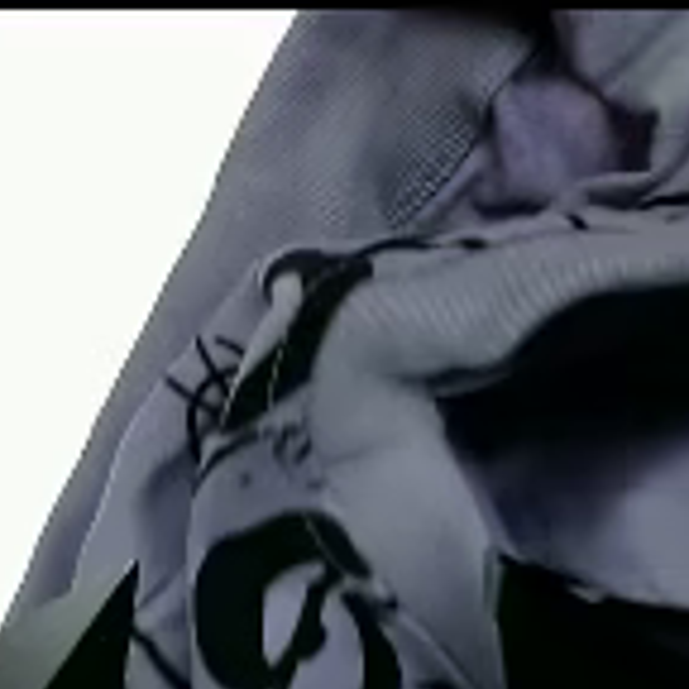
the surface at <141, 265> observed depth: 11.3 inches
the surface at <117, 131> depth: 11.1 inches
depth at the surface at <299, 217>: 11.2 inches
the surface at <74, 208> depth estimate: 11.1 inches
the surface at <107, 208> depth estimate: 11.2 inches
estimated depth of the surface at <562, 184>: 11.7 inches
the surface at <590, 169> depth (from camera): 11.8 inches
